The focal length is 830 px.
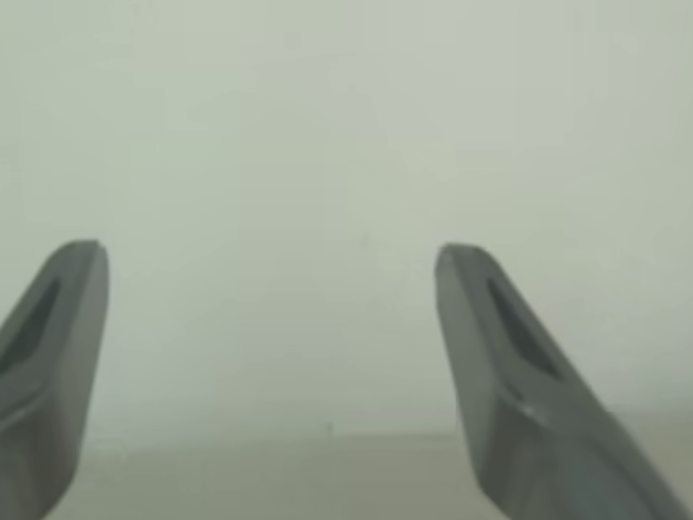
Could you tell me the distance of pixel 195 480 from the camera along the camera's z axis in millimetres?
423

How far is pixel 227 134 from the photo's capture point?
22.27 inches

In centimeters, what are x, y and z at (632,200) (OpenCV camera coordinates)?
(22.8, -4.9, 68.7)

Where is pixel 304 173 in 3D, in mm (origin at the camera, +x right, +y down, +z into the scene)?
(-32, -64, 592)

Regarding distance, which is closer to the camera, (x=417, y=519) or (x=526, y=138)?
(x=417, y=519)

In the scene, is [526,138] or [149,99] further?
[526,138]

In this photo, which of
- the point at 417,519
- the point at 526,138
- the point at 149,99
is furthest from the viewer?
the point at 526,138

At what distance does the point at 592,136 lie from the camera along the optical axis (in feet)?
2.159

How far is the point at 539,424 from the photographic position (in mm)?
82

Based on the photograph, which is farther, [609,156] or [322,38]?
[609,156]

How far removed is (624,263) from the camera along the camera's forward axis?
703mm

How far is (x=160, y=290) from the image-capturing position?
1.910 ft

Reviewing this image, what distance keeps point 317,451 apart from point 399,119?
257mm

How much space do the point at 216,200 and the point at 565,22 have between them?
0.291 m

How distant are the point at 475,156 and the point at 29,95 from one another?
32.8cm

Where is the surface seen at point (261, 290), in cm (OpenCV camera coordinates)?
(-6.4, 2.2, 60.8)

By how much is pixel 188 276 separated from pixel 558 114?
30.7 centimetres

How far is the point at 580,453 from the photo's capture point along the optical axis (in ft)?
0.260

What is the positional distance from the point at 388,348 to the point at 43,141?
308 mm

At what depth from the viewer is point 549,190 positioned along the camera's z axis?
26.01 inches

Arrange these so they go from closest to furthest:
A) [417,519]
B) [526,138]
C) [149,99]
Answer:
[417,519]
[149,99]
[526,138]

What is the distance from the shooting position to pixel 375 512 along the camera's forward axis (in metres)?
0.414

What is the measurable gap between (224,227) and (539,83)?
0.855ft
